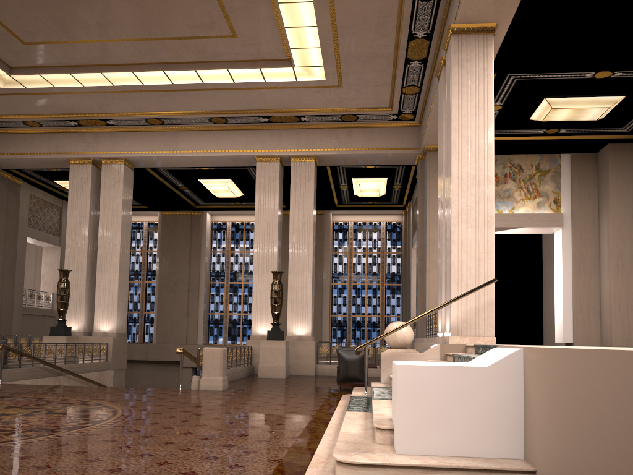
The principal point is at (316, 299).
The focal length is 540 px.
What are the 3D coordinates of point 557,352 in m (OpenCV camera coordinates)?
(1.47, 0.32, 3.31)

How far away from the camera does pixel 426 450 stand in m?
4.05

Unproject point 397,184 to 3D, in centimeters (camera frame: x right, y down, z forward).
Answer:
(283, -407, 1909)

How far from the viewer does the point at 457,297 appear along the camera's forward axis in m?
8.24

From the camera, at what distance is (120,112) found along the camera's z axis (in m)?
15.5

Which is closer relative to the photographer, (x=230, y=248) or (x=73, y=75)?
(x=73, y=75)

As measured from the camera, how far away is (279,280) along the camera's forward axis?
14402 mm

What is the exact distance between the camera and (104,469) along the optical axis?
13.3ft

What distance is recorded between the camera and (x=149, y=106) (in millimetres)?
14979

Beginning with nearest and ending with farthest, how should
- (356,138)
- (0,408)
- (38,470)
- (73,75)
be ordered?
1. (38,470)
2. (0,408)
3. (73,75)
4. (356,138)

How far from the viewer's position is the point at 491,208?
29.4 feet

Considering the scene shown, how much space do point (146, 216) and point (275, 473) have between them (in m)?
21.8

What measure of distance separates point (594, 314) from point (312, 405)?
10155 mm

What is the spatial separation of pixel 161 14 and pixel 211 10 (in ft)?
3.48

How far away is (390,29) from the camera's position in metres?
11.1

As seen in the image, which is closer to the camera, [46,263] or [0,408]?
[0,408]

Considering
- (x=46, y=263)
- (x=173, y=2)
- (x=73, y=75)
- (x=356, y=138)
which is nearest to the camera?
(x=173, y=2)

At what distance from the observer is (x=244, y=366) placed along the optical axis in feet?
47.4

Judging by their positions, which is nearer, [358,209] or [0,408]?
[0,408]

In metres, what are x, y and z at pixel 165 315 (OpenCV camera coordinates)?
(-6.36, 0.66, 22.91)

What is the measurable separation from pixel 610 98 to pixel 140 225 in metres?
18.7

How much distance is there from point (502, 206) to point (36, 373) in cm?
1271

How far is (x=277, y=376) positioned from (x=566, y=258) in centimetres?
857
